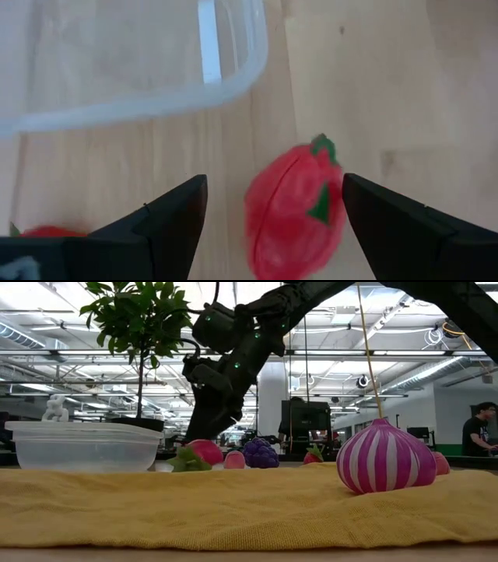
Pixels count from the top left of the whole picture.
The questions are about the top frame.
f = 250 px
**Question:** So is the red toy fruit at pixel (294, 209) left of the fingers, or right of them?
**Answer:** I'd say right.

